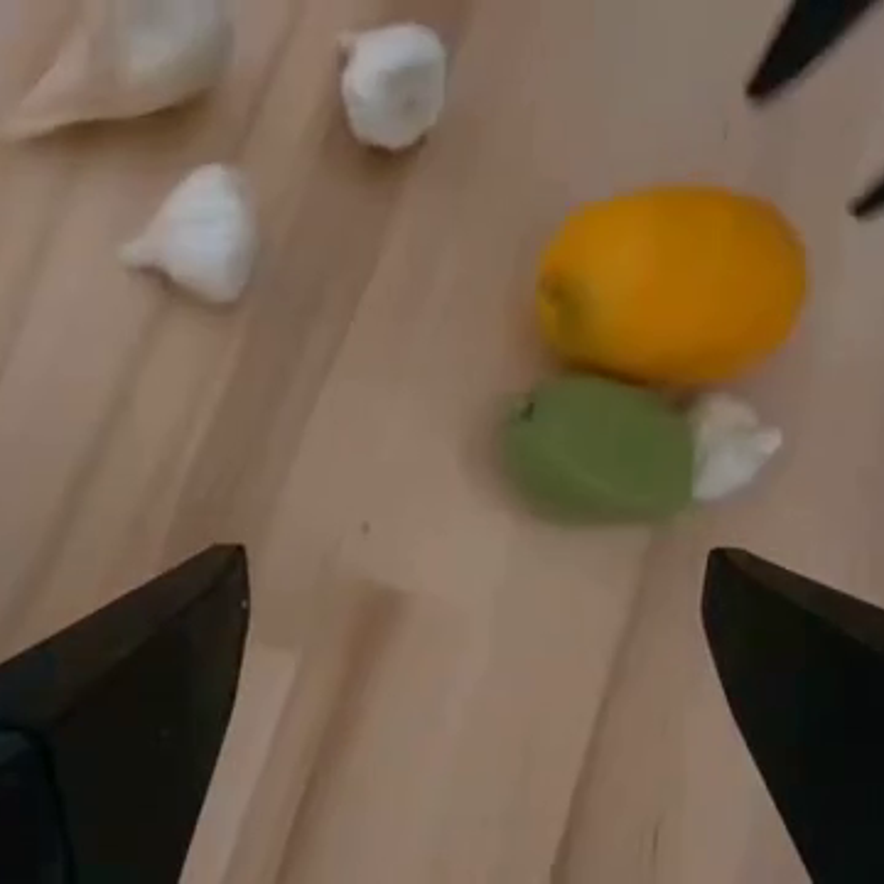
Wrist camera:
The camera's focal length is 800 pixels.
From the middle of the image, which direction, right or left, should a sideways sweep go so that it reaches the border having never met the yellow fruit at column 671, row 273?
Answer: left
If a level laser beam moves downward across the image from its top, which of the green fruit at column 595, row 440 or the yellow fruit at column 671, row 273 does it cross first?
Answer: the yellow fruit
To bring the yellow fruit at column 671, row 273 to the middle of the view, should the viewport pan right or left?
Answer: right
